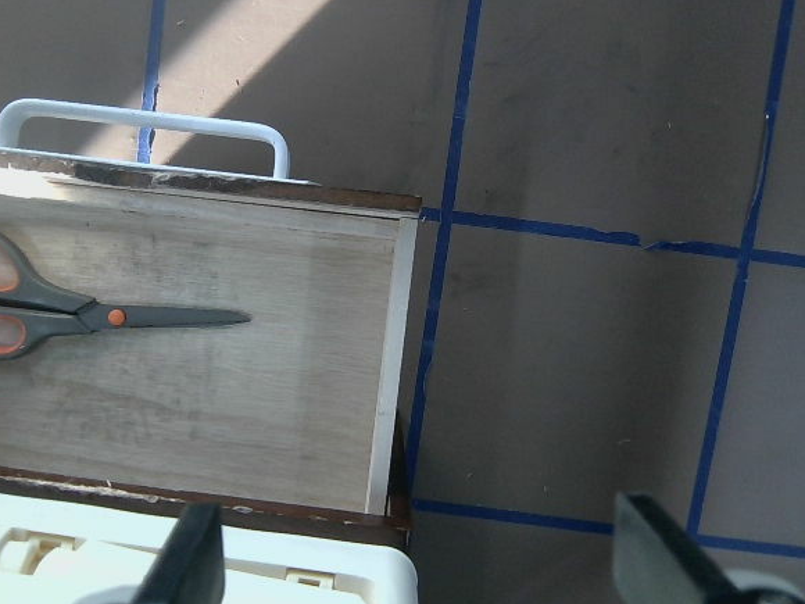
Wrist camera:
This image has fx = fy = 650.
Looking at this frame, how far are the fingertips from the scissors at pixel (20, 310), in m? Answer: ~0.32 meters
